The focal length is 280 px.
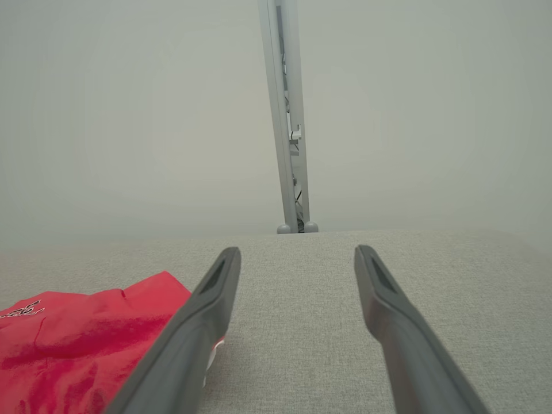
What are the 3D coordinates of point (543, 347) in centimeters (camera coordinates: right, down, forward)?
(24.0, 12.5, 22.3)

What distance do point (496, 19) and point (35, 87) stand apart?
1.019 metres

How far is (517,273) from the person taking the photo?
32.3cm

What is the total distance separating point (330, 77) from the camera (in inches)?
25.17

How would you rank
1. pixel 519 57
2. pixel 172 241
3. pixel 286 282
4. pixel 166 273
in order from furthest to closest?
1. pixel 519 57
2. pixel 172 241
3. pixel 286 282
4. pixel 166 273

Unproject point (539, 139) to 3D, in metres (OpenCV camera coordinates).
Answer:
(0.619, -0.161, 0.624)

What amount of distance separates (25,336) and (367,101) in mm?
680

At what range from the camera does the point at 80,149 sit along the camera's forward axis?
2.458 ft

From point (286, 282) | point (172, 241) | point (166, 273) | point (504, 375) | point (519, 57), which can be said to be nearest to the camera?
point (504, 375)

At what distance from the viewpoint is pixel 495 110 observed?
615mm

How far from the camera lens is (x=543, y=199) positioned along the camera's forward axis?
2.210ft

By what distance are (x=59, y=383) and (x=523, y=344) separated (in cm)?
38.5

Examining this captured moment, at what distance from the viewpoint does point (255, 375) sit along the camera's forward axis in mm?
234

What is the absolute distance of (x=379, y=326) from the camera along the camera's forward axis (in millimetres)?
76

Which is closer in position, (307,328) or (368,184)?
(307,328)

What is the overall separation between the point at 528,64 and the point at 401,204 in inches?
15.58

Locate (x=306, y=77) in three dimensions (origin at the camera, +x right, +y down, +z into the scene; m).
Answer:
(0.067, -0.286, 0.647)

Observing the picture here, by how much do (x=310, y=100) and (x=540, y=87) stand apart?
50.5cm

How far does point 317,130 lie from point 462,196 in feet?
1.348

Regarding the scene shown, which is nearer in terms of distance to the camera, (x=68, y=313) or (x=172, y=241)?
(x=68, y=313)

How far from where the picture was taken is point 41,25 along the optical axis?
64.5 cm

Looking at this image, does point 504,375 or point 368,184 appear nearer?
point 504,375

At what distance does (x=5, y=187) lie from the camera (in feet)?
2.629
